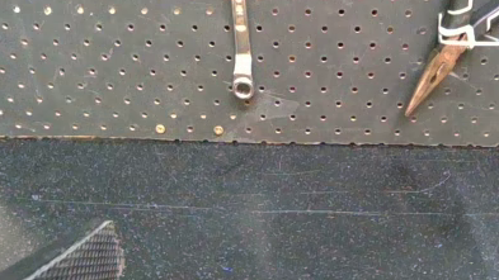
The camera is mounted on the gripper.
How far left or right of the fingertips is the black pegboard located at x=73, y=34? I need it in inches. Format: JSON Use signs: + is left.
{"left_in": 8.3}
Along the gripper's pointing direction, how far is the fingertip plane from the black pegboard? I need it in inches. Format: JSON
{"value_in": 9.5}
Operator check: the pliers left or right of TCP? Format: JSON
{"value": "right"}
How far away does the pliers sit from the point where this was shot? I need it in inches. Format: JSON
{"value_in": 12.0}
